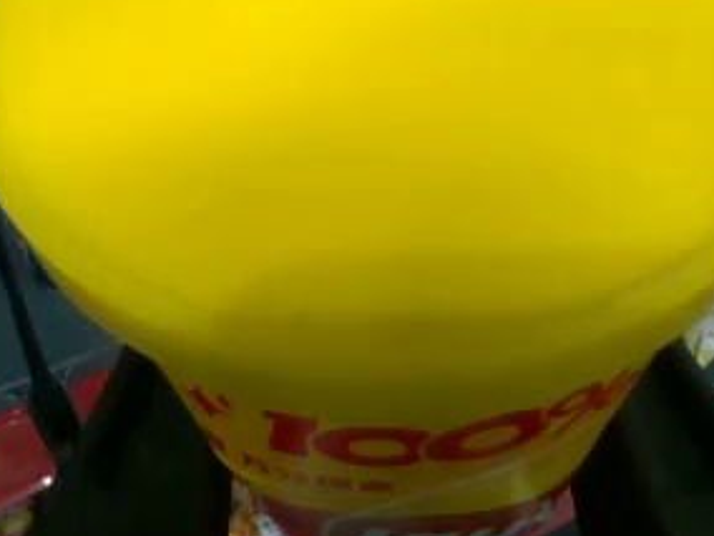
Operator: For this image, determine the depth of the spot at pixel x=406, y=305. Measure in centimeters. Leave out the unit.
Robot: 5.2
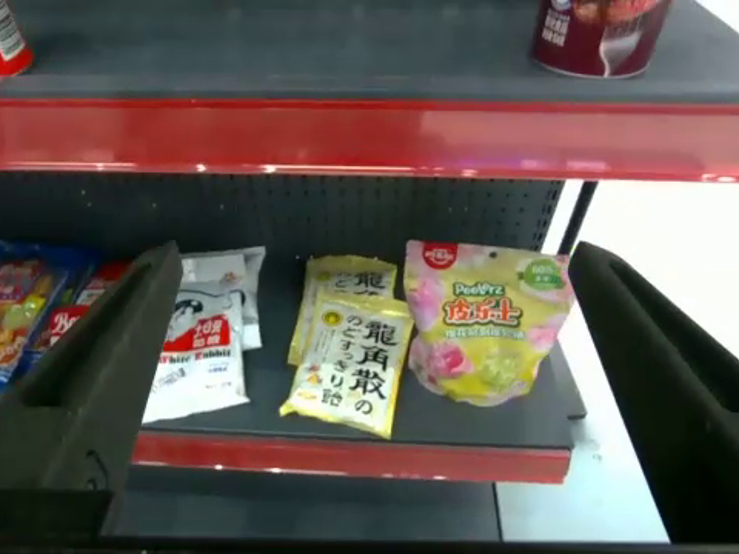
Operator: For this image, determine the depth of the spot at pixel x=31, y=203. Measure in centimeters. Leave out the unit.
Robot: 71.3
